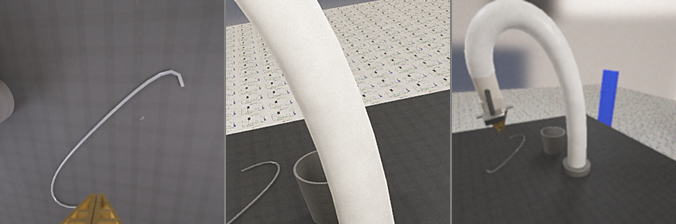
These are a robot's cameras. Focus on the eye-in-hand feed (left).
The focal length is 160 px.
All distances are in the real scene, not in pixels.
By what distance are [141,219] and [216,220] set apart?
96mm

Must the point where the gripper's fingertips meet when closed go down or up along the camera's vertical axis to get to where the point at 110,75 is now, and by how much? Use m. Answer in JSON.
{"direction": "up", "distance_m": 0.096}

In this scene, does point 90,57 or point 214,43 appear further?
point 90,57

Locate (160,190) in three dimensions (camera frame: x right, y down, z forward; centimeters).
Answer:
(6.2, 10.1, 20.9)

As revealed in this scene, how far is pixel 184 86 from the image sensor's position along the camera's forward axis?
0.16 meters

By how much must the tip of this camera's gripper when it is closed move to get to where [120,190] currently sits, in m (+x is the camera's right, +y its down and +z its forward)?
(0.021, 0.050, 0.116)

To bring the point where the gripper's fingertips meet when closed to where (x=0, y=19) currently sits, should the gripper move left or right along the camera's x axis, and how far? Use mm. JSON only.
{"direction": "left", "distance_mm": 111}

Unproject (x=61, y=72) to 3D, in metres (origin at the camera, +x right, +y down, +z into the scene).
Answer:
(-0.056, -0.045, 0.183)

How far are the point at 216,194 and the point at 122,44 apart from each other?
20.2 centimetres

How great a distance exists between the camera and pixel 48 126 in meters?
0.21

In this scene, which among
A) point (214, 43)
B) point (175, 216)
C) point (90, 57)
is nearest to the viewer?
point (214, 43)

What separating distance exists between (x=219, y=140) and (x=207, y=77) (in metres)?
0.07

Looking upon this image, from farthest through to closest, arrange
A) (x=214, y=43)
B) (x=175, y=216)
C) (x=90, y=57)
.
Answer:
1. (x=175, y=216)
2. (x=90, y=57)
3. (x=214, y=43)

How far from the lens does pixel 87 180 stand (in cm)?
23.1

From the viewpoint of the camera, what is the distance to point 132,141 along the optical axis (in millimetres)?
193

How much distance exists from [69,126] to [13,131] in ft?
0.29

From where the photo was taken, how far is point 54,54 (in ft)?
0.58

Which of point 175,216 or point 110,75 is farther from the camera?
point 175,216

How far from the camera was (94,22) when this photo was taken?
0.16m

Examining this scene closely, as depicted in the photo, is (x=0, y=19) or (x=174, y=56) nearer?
(x=174, y=56)

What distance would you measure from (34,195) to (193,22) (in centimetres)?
31.7

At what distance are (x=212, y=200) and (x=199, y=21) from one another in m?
0.20

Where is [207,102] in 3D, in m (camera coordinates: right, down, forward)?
(0.093, -0.009, 0.160)

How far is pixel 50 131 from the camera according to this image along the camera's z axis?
21.5 centimetres

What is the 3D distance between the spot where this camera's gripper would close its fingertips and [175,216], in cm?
16.7

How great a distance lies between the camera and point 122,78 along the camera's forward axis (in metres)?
0.17

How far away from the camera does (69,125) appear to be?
8.09 inches
